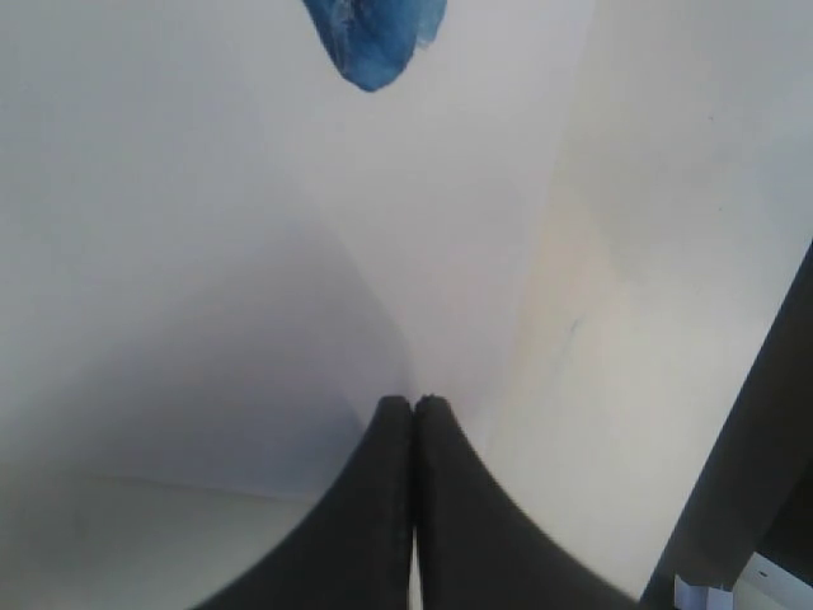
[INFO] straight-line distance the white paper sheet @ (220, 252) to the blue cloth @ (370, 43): 50 millimetres
